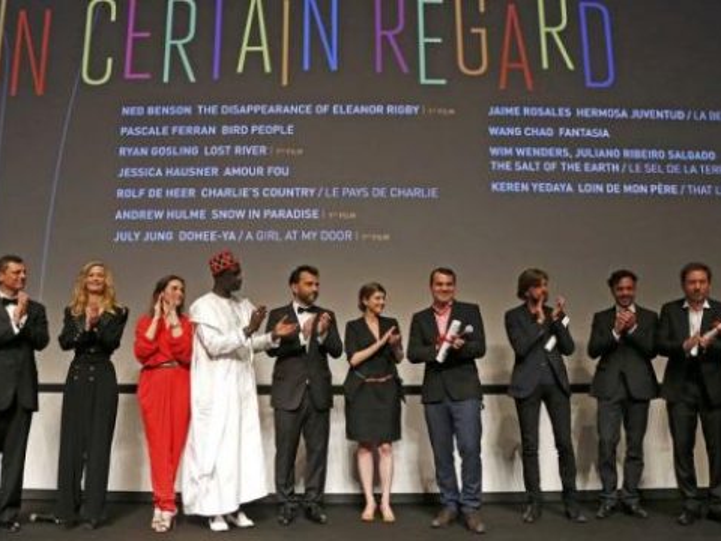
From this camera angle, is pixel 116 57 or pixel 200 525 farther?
pixel 116 57

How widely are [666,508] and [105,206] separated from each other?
4054mm

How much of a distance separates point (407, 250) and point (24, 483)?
2.92 m

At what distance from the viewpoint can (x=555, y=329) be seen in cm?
423

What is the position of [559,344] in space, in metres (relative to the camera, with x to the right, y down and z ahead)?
(1.14, 0.43, 4.25)

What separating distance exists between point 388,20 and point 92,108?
2124mm

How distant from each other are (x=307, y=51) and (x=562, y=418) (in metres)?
2.95

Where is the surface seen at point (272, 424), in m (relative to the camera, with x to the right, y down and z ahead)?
(-0.58, 1.01, 4.93)

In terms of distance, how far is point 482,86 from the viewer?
510 centimetres

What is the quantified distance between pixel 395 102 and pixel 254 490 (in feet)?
8.79

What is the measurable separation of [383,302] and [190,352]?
1.14m

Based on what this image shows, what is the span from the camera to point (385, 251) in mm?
4939

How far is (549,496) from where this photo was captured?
15.7 ft

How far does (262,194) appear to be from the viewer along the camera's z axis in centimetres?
501

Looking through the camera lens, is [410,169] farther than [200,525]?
Yes

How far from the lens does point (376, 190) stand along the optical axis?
5.01m

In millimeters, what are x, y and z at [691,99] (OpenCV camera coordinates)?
(2305, -1187, 5123)

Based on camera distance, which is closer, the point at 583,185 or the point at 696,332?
the point at 696,332

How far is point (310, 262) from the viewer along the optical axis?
16.2 ft

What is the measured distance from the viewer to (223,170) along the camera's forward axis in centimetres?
503

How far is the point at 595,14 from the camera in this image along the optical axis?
5.20m
